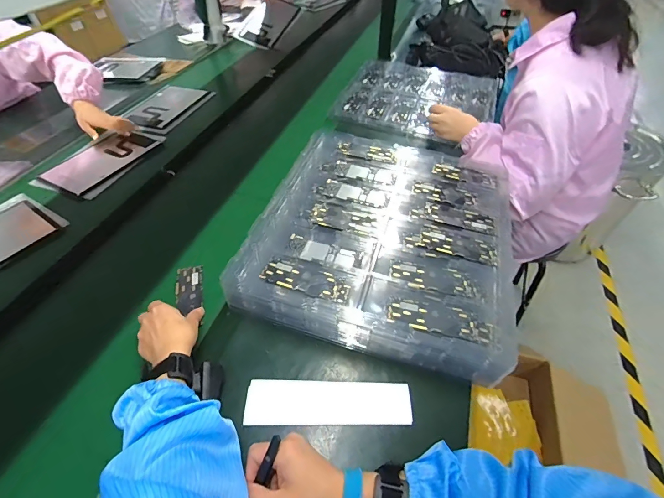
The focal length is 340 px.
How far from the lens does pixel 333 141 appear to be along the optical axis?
737 millimetres

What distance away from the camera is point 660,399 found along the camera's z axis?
1193 mm

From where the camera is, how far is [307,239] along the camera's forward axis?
556mm

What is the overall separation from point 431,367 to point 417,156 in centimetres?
42.5

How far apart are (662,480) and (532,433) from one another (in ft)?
1.46

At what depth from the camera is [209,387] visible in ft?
1.40

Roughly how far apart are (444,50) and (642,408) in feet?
4.72

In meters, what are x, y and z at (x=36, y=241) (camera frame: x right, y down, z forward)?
(-0.579, -0.016, 0.660)

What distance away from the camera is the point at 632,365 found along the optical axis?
4.191 feet

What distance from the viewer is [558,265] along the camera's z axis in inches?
61.92

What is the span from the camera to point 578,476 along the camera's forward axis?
329mm

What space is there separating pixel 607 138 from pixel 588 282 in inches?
42.57

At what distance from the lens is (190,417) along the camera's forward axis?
32.8 cm

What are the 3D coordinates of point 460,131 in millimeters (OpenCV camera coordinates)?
(304, -278, 797)

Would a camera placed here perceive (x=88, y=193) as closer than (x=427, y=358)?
No

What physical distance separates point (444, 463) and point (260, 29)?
1.54 metres

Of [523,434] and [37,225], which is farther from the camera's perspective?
[523,434]

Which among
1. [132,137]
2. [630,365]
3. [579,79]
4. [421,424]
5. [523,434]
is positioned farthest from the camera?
[630,365]

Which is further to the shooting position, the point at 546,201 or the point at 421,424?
the point at 546,201

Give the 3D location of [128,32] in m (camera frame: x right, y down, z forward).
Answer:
(-1.317, -1.403, 2.183)

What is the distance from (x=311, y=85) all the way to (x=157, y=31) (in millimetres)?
1805

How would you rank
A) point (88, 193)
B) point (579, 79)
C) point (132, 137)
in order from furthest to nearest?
point (132, 137)
point (88, 193)
point (579, 79)

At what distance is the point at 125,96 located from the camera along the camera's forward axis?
1113 millimetres
